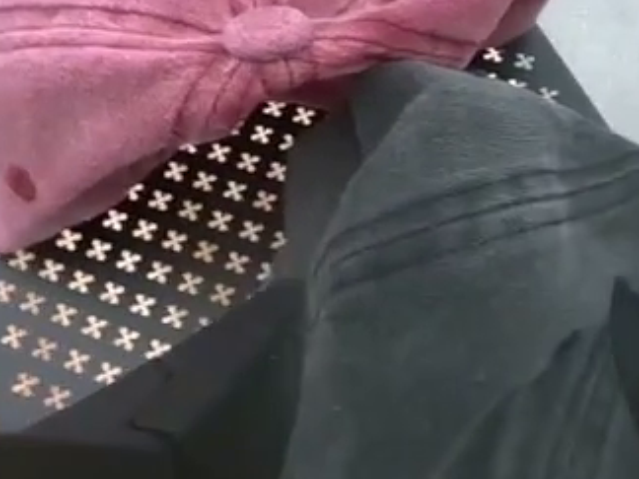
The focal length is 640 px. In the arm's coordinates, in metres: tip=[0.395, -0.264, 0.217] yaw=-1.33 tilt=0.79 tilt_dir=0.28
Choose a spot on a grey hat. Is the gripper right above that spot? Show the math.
Grey hat: pixel (527, 269)
Where the gripper would land: (457, 336)
Gap right in the picture ≈ 0.015 m
Gap up in the picture ≈ 0.014 m
Picture right, in the arm's axes = (cos(yaw), sin(yaw)) = (cos(-1.33), sin(-1.33)) = (0.238, -0.971)
Picture up, in the arm's axes = (-sin(yaw), cos(yaw)) = (0.971, 0.238)
Move = gap right × picture right + gap up × picture up = 0.015 × (0.238, -0.971) + 0.014 × (0.971, 0.238) = (0.017, -0.011) m
Target = tip + move = (0.395, -0.264) + (0.017, -0.011) = (0.412, -0.275) m
Length of the move = √(0.017² + (-0.011)²) = 0.02025 m
Lined up (within 0.02 m)? 0.02025 ≥ 0.02, so no
